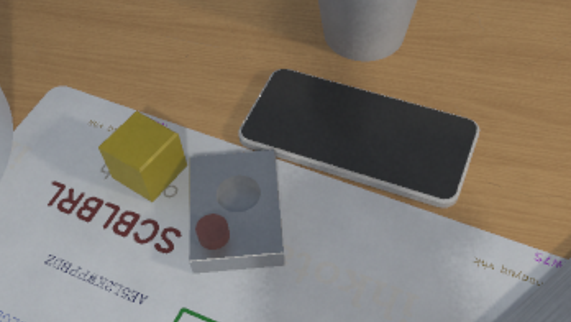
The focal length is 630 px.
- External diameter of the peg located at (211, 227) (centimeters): 1.9
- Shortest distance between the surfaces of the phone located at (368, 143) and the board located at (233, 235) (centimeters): 0.4
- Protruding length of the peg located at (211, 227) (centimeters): 0.9
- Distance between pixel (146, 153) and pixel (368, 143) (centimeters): 14.0
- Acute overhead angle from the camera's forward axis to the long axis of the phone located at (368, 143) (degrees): 64
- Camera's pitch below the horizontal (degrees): 53
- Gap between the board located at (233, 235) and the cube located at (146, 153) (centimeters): 0.5
